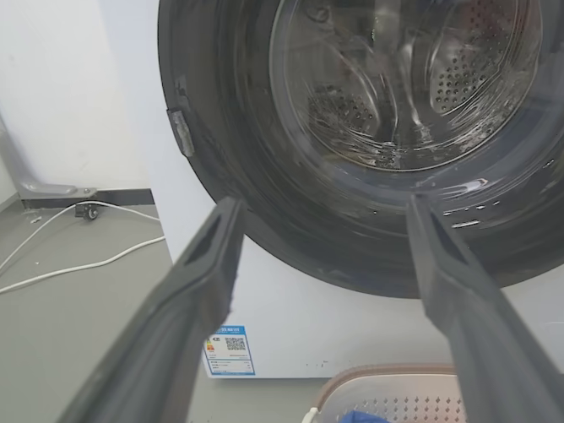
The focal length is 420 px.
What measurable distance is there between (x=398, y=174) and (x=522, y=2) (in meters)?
0.220

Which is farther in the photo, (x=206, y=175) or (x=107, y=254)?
(x=107, y=254)

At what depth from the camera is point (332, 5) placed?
1.250ft

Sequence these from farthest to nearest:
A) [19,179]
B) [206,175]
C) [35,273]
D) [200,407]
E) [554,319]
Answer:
[19,179], [35,273], [200,407], [554,319], [206,175]

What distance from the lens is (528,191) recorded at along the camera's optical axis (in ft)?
1.323

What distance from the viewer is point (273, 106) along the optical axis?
425mm

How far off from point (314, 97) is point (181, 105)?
0.136 m

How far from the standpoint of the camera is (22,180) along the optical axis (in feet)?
3.990

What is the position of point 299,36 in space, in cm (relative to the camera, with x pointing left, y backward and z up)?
(-1.6, -39.7, 17.1)

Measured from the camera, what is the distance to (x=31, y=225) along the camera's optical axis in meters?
1.214

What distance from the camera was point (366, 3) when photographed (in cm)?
37.9

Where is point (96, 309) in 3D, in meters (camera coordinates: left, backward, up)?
(0.373, -0.898, -0.197)

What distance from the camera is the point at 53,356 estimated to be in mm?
807

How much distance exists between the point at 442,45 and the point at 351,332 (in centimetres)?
38.5

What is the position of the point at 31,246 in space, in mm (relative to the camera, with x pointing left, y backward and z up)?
(632, -1127, -88)

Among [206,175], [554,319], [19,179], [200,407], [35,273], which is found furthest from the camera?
[19,179]

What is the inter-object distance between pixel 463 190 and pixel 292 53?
24.2 centimetres

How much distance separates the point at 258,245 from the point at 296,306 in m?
0.136

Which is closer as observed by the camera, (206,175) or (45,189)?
(206,175)

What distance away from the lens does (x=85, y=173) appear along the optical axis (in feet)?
3.972

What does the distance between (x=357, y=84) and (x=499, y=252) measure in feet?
0.769

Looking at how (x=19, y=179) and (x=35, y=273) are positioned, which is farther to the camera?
(x=19, y=179)

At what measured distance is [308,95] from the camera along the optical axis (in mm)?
435
